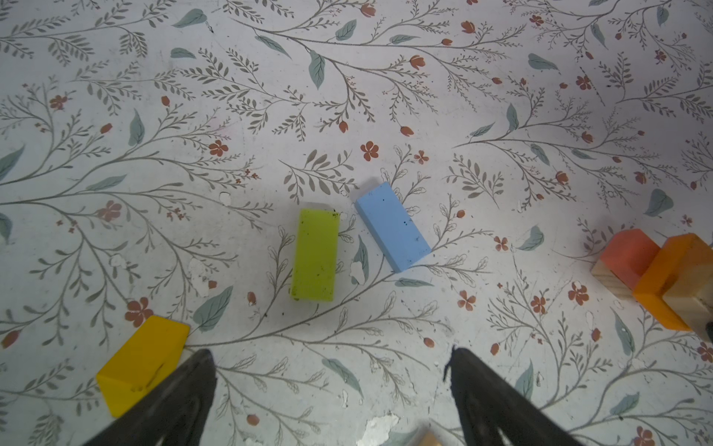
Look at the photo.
depth at the flowered worktop at pixel 347,97 (cm) ... 23
the yellow block at pixel 142,362 z-depth (cm) ... 15
the green block at pixel 314,255 range from camera (cm) ... 18
the spot at 51,78 camera distance (cm) ... 22
est. distance the spot at 550,137 to the blue block at pixel 392,228 (cm) ... 18
extra depth of the spot at 333,34 over the spot at 130,343 (cm) ... 9
distance from camera to the blue block at pixel 392,228 (cm) ... 19
depth reading for the spot at 206,194 (cm) ... 20
